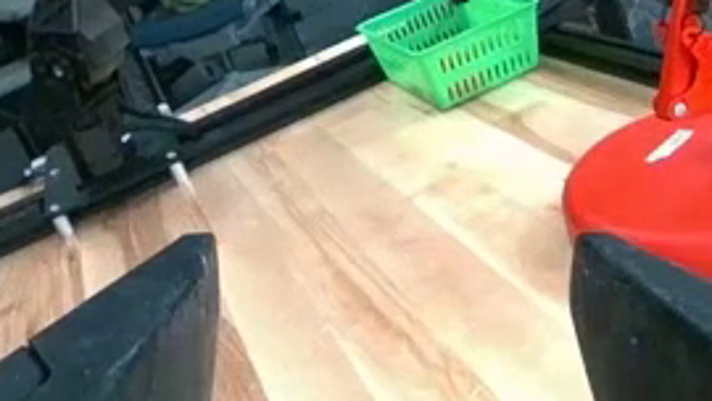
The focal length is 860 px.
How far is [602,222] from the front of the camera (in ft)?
1.367

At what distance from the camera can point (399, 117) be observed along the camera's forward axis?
0.703 metres

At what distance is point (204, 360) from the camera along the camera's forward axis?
98 mm

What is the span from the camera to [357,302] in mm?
479

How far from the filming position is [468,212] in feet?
1.712

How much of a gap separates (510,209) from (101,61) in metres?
0.374

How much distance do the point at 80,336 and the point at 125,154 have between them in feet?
2.307

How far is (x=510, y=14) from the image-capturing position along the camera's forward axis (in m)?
0.655

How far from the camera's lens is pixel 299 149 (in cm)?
71.5

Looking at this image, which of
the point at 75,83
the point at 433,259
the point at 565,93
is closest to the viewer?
the point at 433,259

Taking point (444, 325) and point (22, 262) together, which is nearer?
point (444, 325)

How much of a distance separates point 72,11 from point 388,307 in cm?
38.4

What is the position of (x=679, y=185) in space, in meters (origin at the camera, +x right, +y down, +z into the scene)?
(0.155, -0.008, 0.417)

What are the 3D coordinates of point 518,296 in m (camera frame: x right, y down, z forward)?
(0.079, 0.047, 0.431)

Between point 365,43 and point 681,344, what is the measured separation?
780 mm

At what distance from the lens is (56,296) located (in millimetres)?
618

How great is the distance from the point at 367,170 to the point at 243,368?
0.213 m

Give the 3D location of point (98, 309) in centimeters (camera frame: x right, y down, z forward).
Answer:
(-2.5, 1.0, 8.3)

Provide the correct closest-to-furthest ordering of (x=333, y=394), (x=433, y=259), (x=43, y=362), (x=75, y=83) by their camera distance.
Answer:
(x=43, y=362), (x=333, y=394), (x=433, y=259), (x=75, y=83)

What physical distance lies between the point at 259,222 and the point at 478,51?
0.215m

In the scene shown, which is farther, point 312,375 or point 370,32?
point 370,32

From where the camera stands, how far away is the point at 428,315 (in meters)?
0.443

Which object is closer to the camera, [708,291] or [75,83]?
[708,291]
